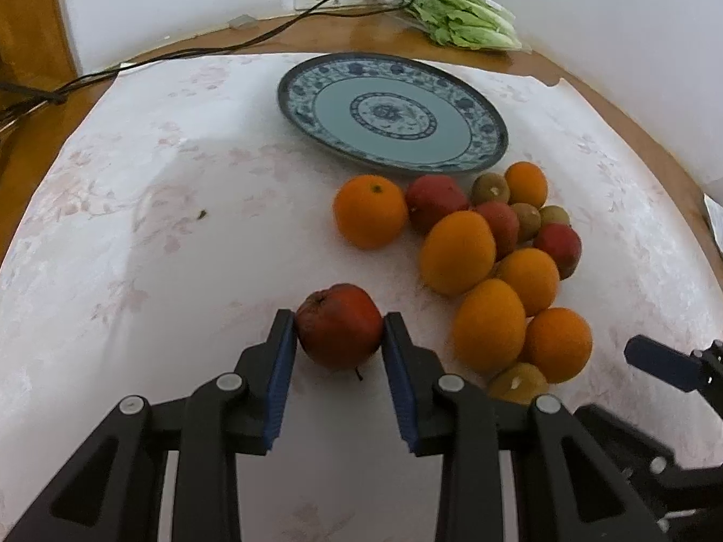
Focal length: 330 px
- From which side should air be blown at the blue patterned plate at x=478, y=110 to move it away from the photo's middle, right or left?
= left
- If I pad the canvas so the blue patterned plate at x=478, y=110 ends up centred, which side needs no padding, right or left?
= left
